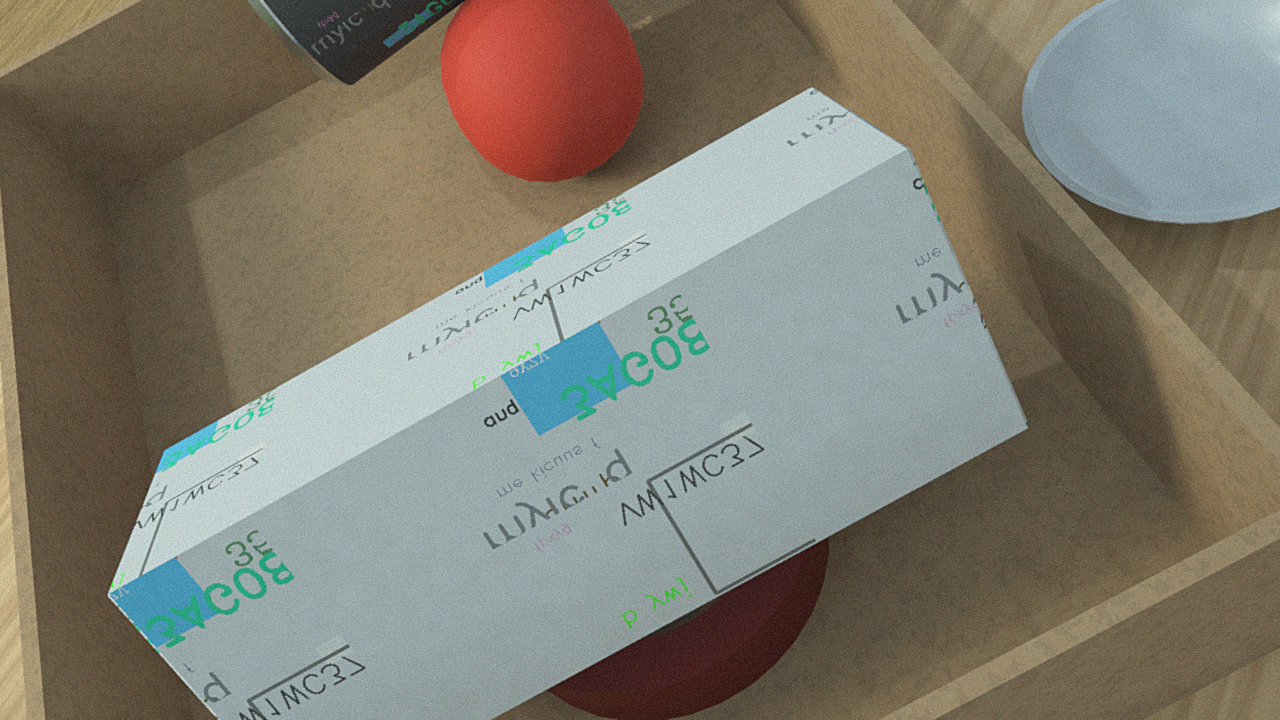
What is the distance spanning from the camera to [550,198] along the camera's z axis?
47.5 centimetres

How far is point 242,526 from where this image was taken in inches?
10.88

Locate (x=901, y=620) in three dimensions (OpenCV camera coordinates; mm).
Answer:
(72, 72, 347)

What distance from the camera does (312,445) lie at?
0.29 metres

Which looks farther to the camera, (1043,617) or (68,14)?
(68,14)

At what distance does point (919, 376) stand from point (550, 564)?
0.10 meters

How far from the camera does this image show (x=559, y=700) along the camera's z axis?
1.198ft

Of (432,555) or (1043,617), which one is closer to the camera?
(432,555)

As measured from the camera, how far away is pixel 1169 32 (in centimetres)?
41.9

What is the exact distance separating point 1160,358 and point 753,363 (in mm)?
100

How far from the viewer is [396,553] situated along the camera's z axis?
0.28 meters

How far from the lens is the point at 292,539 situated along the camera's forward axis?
0.917 ft

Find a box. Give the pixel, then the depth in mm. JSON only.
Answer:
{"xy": [576, 439], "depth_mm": 282}

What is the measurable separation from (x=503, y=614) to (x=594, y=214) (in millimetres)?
106

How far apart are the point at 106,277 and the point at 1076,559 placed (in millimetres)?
387

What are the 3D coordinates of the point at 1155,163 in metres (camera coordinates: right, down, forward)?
(0.163, -0.062, 0.400)

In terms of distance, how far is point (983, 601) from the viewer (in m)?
0.34

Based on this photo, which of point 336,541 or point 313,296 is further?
point 313,296
